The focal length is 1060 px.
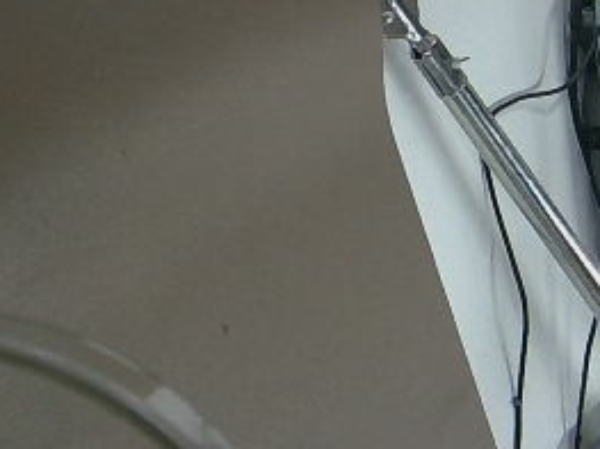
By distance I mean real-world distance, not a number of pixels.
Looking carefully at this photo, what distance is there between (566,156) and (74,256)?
1.761 ft

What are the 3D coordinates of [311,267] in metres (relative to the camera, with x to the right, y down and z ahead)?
(0.003, 0.013, 0.338)

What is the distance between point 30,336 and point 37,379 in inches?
0.48

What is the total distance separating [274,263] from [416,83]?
0.261 metres

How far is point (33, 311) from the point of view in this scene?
249 millimetres

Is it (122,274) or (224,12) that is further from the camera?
(224,12)

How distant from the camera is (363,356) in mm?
354

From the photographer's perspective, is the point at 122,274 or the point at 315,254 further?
the point at 315,254

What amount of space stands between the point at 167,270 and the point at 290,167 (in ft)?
0.219

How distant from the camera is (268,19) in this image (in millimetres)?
337

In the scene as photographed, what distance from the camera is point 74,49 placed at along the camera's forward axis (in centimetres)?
26.9

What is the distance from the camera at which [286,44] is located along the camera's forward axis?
343 millimetres

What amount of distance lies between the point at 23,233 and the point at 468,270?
370mm

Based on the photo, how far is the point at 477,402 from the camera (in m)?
0.409

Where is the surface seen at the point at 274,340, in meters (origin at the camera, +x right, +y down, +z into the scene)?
(-0.008, 0.034, 0.319)

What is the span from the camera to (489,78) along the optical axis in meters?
0.647

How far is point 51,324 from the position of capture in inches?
9.96

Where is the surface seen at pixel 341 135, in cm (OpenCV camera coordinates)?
(1.4, -3.0, 36.2)

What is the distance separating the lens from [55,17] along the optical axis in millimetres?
265

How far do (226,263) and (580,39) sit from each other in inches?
20.77
